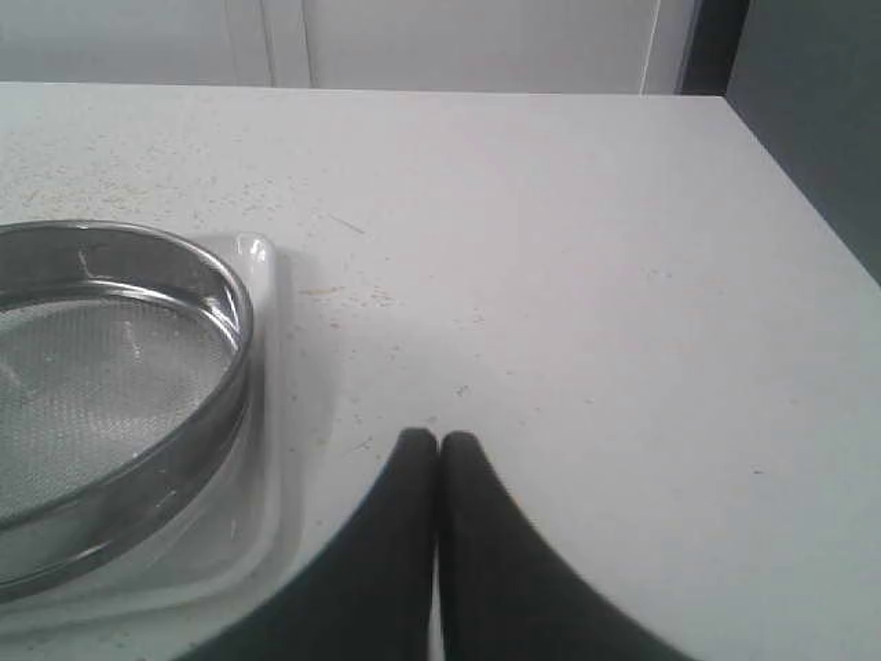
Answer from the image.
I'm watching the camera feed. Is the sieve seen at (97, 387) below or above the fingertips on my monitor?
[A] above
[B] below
[A]
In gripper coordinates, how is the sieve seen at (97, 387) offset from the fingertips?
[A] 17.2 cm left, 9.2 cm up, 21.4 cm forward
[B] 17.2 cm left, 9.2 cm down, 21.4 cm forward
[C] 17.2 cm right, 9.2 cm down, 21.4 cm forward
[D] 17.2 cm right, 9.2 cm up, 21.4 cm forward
[B]
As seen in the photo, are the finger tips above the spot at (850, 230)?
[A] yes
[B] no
[B]
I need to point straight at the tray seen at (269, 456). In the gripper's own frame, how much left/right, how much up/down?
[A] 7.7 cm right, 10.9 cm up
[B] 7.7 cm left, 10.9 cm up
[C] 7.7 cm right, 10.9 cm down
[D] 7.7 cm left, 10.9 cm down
[D]
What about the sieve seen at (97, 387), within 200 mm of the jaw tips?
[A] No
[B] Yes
[A]
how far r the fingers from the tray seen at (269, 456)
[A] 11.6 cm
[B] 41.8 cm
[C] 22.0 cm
[C]
